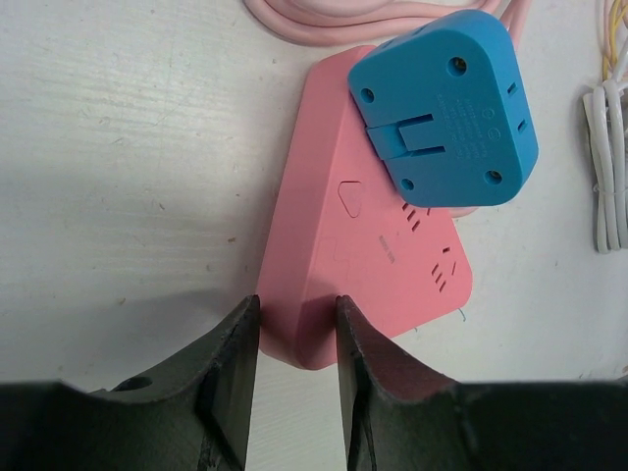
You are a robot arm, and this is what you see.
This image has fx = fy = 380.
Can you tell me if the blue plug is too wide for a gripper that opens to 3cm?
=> yes
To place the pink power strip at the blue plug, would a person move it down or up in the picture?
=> up
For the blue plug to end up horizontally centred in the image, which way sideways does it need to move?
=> left
